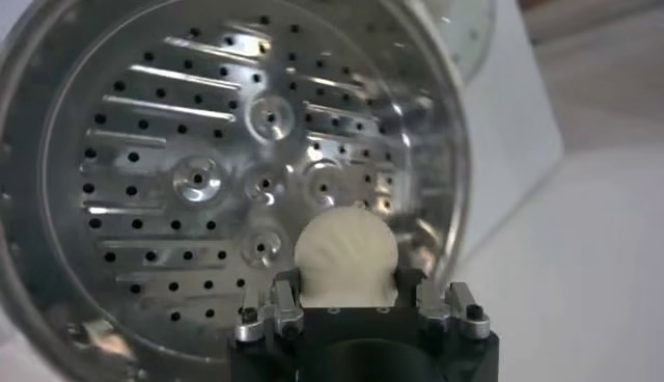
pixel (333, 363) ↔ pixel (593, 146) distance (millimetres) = 749
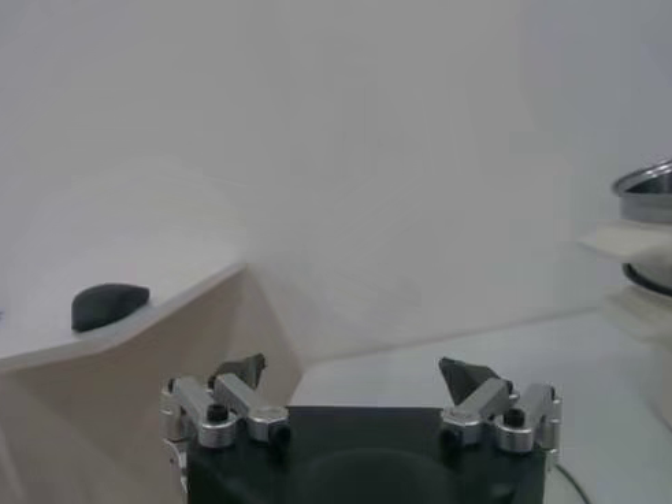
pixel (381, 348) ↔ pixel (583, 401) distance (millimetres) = 340
